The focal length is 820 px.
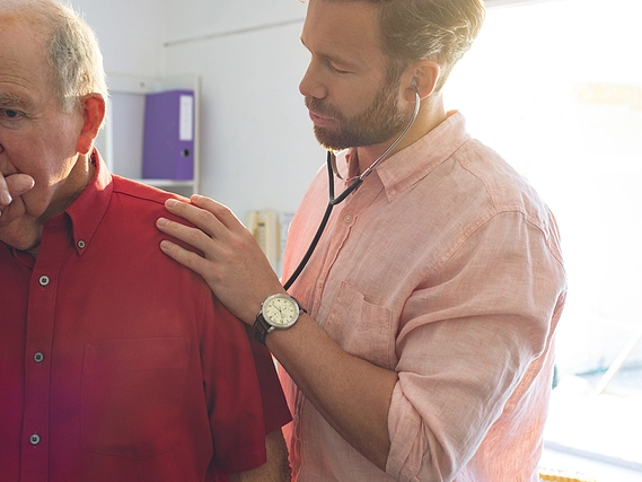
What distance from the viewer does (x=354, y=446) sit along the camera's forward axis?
4.28 feet

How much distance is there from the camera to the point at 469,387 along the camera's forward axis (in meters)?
1.24

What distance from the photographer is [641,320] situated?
5181 millimetres

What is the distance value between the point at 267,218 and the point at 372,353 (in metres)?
2.68

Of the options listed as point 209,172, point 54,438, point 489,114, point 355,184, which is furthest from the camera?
point 209,172

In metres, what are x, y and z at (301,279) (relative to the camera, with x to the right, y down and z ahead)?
(-0.04, 0.07, 1.57)

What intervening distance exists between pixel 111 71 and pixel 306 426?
10.9 feet

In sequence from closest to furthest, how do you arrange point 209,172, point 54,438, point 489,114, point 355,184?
1. point 54,438
2. point 355,184
3. point 489,114
4. point 209,172

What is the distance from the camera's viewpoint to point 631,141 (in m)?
4.78

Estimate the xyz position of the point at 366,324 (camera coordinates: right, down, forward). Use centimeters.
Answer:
(8, 14, 139)

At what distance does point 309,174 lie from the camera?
151 inches

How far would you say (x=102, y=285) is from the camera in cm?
132

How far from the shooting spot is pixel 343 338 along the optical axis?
1.42 m

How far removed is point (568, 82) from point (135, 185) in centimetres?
381

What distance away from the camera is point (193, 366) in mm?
1309

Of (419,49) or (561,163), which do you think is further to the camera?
(561,163)

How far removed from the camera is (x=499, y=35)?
350 cm

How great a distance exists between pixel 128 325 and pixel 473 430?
1.84ft

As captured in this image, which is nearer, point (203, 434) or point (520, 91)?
point (203, 434)

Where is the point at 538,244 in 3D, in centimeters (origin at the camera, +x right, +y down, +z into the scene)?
(35, 1, 131)

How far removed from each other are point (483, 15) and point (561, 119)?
133 inches

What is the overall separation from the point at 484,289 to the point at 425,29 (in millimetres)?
455
